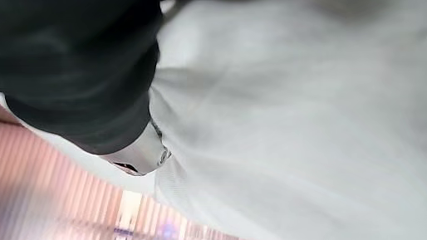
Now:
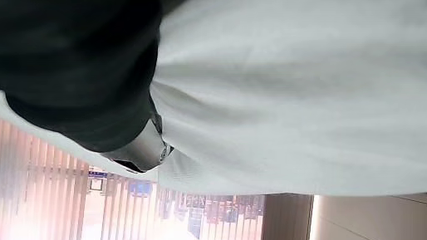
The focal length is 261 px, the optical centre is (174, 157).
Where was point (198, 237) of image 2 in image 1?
out of view
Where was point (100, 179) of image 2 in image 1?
[125, 237]
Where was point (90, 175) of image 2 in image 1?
[115, 232]
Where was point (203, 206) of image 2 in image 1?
out of view
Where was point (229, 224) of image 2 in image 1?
out of view
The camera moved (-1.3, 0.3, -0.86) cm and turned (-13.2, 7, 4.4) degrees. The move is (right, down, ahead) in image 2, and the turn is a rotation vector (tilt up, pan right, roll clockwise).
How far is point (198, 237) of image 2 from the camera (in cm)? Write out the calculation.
In image 1: out of view, so can't triangulate
Depth ≈ 139.1 cm
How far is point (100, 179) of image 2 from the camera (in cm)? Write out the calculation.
In image 1: (125, 237)
Lens distortion: small
Corrected for the turn = (125, 237) rotated by (13.2, -7, -4.4) degrees = (98, 180)
Disparity in x = 98 − 100 = -2 px, too small to triangulate
Depth ≈ 138.1 cm
